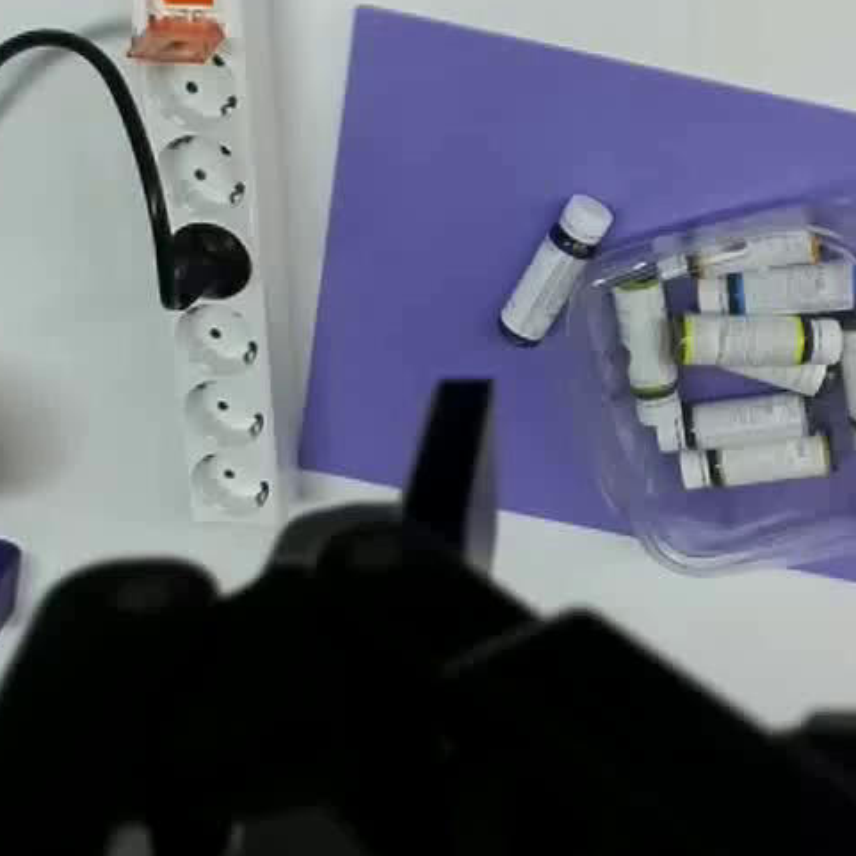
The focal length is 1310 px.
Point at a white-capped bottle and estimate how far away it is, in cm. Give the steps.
Position in the image: (557, 264)
Endpoints: (513, 341), (595, 199)
Apparent size = sqrt((595 - 513)**2 + (341 - 199)**2) = 164 px
Real size ~ 8.0 cm
Depth = focal length * real size / apparent size = 1310 * 8.0 / 164 = 63.9 cm
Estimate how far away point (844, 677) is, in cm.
75.4
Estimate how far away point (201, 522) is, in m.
0.679
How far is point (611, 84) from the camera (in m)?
0.595
